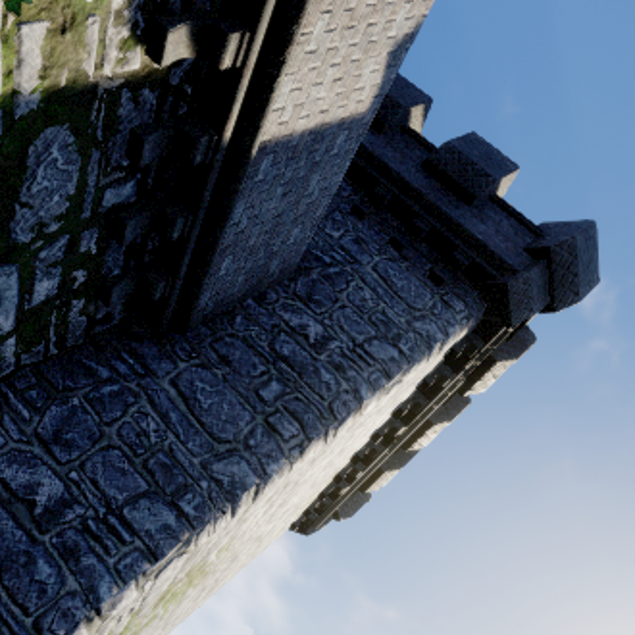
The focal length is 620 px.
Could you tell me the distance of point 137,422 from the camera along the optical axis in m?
7.41

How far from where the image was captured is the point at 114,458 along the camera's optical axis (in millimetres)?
6923

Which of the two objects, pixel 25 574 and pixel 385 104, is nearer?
pixel 25 574

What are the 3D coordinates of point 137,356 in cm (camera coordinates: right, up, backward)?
(-246, -56, -812)

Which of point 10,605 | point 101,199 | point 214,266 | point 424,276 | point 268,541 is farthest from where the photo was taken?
point 268,541

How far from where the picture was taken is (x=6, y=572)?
553 cm

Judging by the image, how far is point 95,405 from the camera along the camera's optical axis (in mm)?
7322

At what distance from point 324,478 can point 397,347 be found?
4.45m

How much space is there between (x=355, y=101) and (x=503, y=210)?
6.95m

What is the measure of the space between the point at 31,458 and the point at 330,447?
4727 millimetres

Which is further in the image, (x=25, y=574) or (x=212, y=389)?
(x=212, y=389)

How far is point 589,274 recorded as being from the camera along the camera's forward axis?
13983mm

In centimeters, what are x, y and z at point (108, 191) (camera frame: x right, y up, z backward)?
(-216, 126, -631)

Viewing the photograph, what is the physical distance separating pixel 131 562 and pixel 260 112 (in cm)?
492

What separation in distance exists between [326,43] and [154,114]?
1881 millimetres

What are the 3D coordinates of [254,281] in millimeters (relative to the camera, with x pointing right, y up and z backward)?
(-1001, 485, -9556)

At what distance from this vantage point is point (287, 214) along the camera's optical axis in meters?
8.80

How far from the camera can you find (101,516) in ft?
20.9

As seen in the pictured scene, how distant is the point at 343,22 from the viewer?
265 inches

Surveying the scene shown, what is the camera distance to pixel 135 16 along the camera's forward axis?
5223 mm

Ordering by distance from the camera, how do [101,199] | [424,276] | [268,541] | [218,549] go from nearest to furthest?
[101,199] < [218,549] < [424,276] < [268,541]

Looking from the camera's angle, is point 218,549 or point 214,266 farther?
point 218,549

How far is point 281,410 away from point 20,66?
5317 millimetres
